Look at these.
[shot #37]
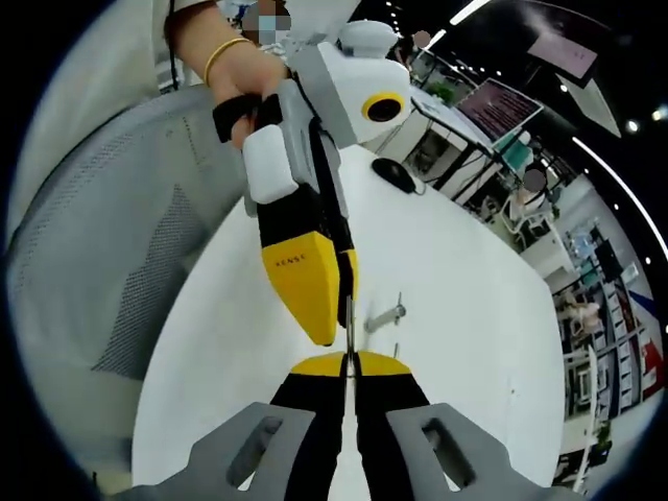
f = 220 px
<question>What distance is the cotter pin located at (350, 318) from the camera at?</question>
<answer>11.9 cm</answer>
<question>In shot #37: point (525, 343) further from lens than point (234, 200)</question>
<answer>yes</answer>
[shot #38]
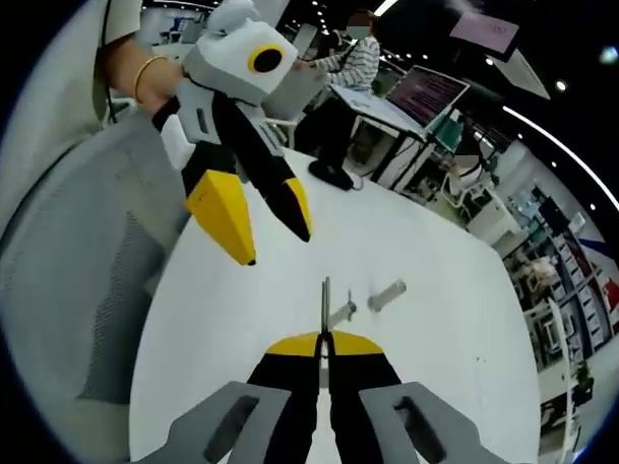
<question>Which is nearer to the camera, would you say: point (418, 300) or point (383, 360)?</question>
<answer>point (383, 360)</answer>
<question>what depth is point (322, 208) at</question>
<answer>41.1 cm</answer>
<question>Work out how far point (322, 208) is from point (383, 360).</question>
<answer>35.5 cm</answer>
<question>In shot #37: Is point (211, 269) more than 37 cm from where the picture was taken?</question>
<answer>no</answer>
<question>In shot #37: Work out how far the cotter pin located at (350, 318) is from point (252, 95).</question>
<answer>15.7 cm</answer>
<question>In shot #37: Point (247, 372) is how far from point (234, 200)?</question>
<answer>22.4 cm</answer>
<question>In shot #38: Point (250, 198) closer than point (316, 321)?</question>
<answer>no</answer>
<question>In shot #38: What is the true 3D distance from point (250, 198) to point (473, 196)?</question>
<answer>375.1 cm</answer>
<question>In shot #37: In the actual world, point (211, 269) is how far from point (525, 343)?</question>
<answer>67.6 cm</answer>
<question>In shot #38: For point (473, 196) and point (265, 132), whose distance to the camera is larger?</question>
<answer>point (473, 196)</answer>
